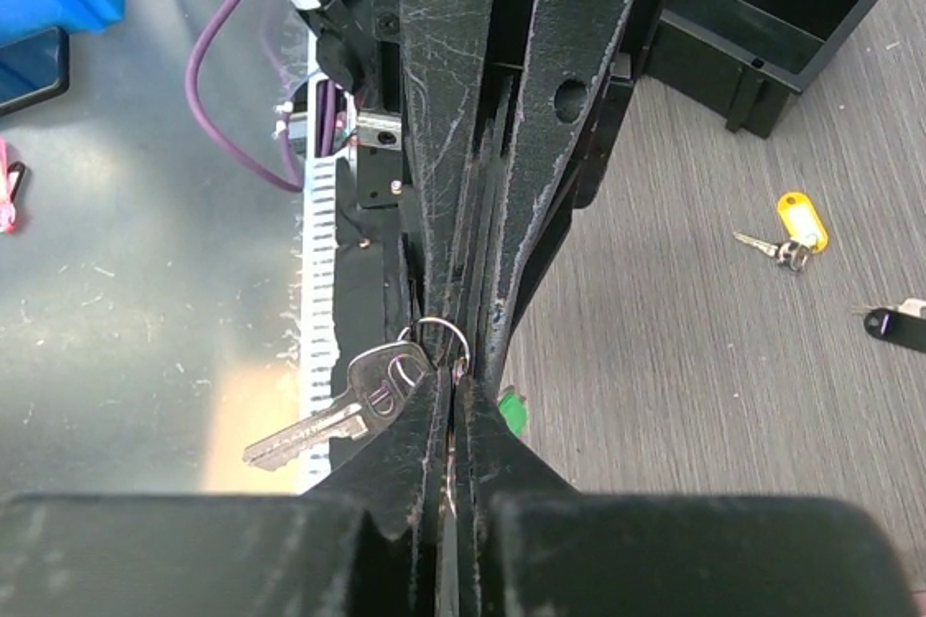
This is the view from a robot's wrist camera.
Compared with the right side of the image, does the left side show less or more of the black-tagged key near (885,324)?
Less.

Reading the photo as a north-up map, which of the black-tagged key near (885,324) or the yellow-tagged key near (806,229) would you reach first when walking in from its northern edge?
The yellow-tagged key.

